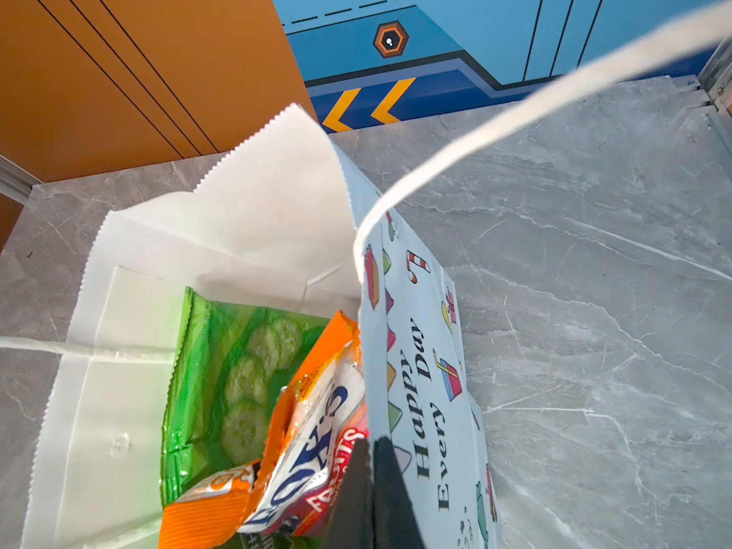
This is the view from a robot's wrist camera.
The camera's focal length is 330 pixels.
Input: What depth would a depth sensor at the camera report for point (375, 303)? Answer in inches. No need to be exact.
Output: 4
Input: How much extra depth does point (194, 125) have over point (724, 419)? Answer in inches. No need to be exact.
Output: 10
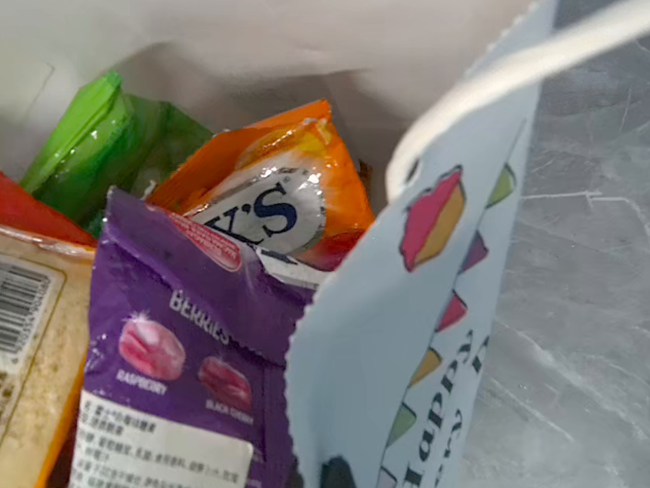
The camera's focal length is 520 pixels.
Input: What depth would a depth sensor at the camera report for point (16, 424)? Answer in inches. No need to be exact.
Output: 5
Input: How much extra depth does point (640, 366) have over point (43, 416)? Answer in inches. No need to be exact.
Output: 7
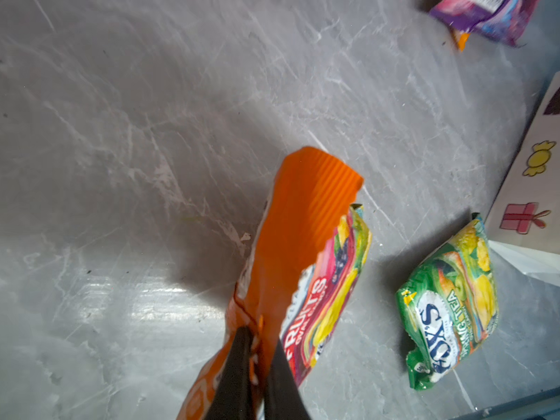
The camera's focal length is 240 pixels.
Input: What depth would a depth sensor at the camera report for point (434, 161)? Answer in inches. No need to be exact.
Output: 10
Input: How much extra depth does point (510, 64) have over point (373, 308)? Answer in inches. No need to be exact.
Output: 2
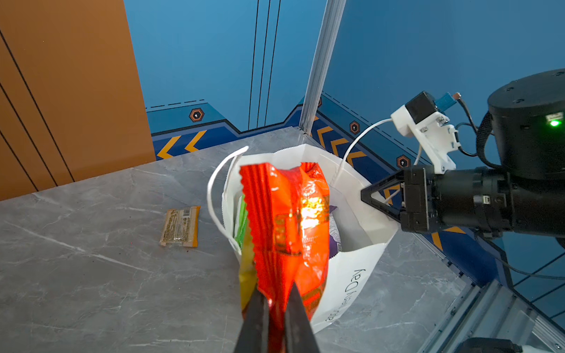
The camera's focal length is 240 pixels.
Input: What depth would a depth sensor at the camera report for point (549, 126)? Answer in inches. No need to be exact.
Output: 7
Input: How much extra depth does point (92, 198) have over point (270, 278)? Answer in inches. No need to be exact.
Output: 19
